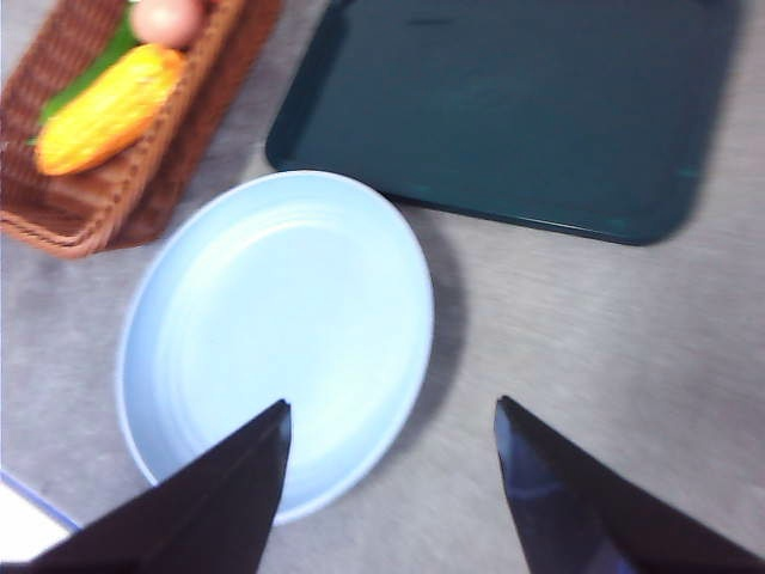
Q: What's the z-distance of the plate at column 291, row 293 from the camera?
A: Around 33.4 centimeters.
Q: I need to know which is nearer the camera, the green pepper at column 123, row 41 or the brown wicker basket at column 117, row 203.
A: The brown wicker basket.
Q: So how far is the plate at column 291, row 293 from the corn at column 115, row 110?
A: Around 19.6 centimeters.
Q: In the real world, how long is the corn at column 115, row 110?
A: Around 14.2 centimeters.
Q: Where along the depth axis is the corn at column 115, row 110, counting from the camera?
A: Around 38.8 centimeters.
